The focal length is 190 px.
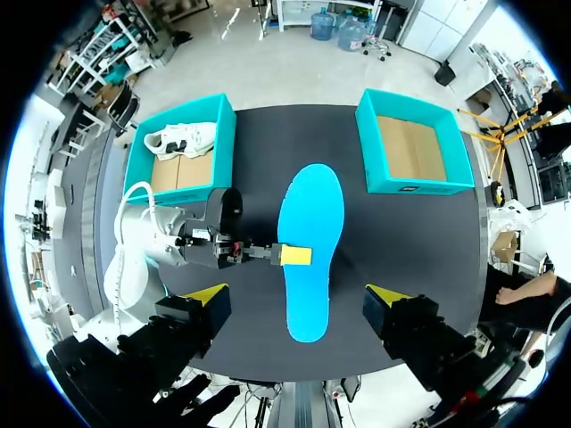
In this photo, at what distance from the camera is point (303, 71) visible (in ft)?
4.701

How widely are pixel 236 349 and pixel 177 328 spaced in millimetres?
626

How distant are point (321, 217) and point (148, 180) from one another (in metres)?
0.672

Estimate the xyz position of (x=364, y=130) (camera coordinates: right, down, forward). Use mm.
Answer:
(205, -273, 504)

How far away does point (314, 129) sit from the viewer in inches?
21.93

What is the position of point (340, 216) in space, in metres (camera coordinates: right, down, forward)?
(0.059, -0.005, 0.253)

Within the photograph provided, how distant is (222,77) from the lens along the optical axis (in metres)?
1.441

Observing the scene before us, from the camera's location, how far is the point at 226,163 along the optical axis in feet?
1.602

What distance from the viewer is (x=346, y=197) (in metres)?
0.538

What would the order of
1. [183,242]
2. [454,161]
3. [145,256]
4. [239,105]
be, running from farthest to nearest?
[239,105]
[454,161]
[145,256]
[183,242]

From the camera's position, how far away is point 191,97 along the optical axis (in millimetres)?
1425

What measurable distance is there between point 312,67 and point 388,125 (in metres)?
1.513

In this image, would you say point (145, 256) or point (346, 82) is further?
point (346, 82)

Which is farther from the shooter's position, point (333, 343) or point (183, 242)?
point (333, 343)

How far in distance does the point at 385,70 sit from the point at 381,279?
222.1 centimetres

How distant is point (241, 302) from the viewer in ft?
1.695

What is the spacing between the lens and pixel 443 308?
503 millimetres

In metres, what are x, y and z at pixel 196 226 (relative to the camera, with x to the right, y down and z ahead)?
(-0.133, 0.010, 0.221)

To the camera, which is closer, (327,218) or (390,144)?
(327,218)

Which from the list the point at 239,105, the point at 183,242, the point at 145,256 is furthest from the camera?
the point at 239,105

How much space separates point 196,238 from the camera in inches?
8.77

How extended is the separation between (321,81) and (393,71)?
3.203 feet

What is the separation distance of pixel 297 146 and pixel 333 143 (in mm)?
114
